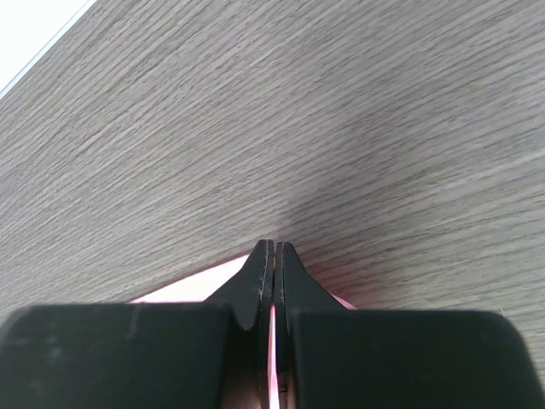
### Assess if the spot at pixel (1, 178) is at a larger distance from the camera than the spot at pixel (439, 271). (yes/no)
Yes

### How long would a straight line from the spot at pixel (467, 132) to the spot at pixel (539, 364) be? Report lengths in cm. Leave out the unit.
8.6

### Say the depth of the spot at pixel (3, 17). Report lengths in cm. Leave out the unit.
20.9

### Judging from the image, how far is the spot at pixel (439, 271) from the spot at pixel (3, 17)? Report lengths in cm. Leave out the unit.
25.8

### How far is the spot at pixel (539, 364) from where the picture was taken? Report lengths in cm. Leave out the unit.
12.8

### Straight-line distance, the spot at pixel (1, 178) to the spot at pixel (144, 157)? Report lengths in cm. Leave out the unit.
13.5

